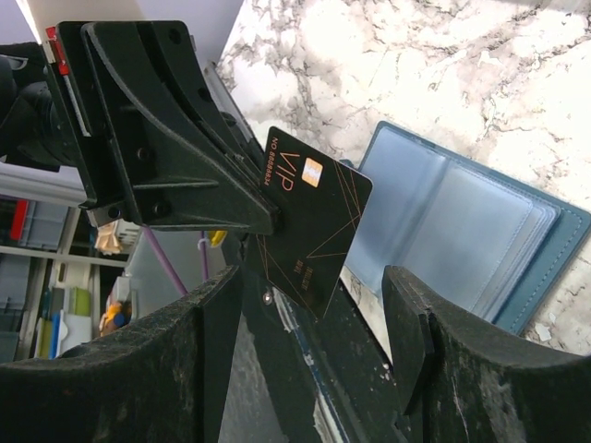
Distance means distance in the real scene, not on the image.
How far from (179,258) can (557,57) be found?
0.533 m

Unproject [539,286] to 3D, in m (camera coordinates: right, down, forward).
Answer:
(0.110, 0.029, 0.170)

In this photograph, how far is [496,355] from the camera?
2.48 inches

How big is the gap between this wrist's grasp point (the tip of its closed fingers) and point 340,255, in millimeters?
32

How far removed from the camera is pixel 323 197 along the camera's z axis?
0.170m

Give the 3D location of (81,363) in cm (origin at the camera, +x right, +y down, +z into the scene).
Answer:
(-3.3, 2.2, 6.4)

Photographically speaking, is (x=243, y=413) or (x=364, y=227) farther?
(x=243, y=413)

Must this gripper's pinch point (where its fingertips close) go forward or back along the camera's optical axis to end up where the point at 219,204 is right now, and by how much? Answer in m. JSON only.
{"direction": "forward", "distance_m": 0.053}

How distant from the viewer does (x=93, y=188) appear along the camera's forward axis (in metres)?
0.214

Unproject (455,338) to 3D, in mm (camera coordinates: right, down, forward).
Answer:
(31, 23, 76)

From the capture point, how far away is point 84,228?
238.7 centimetres

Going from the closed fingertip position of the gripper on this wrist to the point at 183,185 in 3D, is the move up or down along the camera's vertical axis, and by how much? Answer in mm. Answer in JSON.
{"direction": "up", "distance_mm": 37}

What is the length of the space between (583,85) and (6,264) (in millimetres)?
2706

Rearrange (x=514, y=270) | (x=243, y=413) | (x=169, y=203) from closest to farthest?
(x=514, y=270) < (x=169, y=203) < (x=243, y=413)

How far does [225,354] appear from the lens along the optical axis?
4.94 inches

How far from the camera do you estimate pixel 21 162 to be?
0.983ft

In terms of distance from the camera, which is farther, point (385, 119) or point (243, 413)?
point (243, 413)

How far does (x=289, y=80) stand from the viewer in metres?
0.431

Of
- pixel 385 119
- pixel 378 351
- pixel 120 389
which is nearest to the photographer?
pixel 120 389

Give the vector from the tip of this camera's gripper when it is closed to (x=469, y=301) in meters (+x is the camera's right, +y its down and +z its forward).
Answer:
(0.080, 0.020, 0.043)

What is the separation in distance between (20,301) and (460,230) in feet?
8.167

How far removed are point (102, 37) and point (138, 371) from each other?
0.552ft

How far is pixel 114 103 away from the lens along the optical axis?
0.651ft

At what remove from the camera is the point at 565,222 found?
0.545ft

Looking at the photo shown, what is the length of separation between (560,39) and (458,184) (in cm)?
8.7

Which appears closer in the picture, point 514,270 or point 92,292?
point 514,270

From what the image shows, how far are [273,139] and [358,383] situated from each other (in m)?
0.178
